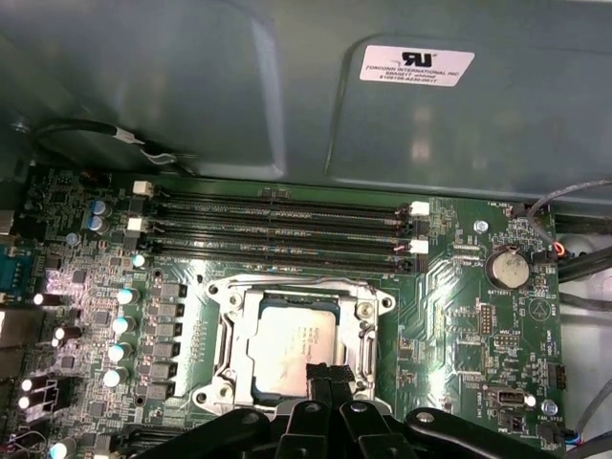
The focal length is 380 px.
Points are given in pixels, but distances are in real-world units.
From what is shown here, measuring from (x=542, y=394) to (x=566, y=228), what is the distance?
10.0cm

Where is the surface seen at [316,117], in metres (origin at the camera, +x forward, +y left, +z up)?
(0.144, -0.004, 0.045)

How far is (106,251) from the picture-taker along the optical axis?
20.9cm

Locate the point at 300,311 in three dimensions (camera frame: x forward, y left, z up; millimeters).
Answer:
(196, 3, -40)

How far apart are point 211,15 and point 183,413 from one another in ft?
0.596

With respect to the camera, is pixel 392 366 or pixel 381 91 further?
pixel 392 366

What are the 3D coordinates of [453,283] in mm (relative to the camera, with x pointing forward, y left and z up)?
(208, -82, -27)

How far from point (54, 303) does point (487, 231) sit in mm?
241

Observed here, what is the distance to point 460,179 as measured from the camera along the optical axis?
198 millimetres

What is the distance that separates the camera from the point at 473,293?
0.207m

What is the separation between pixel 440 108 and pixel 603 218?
0.173 meters

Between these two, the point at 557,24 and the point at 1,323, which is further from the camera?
the point at 1,323

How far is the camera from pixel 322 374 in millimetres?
152

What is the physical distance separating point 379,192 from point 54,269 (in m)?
0.185

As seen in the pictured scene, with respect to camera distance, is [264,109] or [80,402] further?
[80,402]

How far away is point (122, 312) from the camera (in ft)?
0.665

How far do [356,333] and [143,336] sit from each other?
11.3cm

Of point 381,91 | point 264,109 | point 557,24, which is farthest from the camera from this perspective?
point 264,109

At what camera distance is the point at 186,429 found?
0.192 metres

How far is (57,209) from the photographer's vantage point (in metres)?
0.213

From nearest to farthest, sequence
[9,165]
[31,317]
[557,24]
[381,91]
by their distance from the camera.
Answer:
[557,24]
[381,91]
[9,165]
[31,317]

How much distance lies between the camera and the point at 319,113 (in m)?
0.141

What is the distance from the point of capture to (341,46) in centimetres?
10.4
